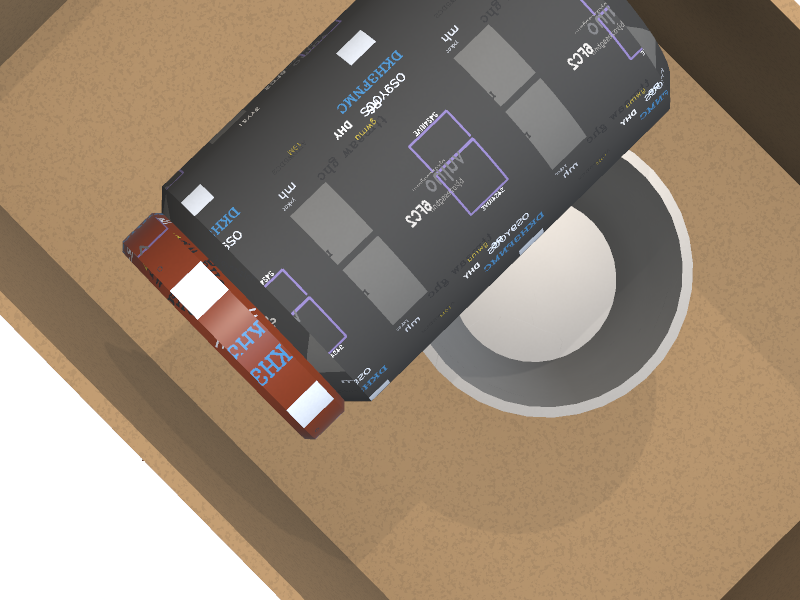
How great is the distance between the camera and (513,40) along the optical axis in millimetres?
574

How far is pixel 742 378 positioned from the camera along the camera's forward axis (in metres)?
0.734

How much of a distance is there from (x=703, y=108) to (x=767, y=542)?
0.144m

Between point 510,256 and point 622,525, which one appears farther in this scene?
point 622,525

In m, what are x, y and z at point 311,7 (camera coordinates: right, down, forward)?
(-0.029, -0.097, 0.739)

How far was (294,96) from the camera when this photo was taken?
58.5 cm

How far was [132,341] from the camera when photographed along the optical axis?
0.731m

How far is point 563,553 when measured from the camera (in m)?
0.733

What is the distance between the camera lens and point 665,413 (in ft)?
2.408

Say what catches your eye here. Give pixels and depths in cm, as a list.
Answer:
- jar [393, 184]: 57.1 cm

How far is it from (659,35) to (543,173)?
15.5 cm

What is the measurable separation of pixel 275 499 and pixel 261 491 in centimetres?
1.5

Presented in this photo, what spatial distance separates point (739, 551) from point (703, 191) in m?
0.119

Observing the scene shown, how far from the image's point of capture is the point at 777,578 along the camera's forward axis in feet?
2.249

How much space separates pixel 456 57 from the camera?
574 millimetres

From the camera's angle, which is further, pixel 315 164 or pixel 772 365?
pixel 772 365

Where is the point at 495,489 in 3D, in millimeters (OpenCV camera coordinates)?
(31, 62, 734)
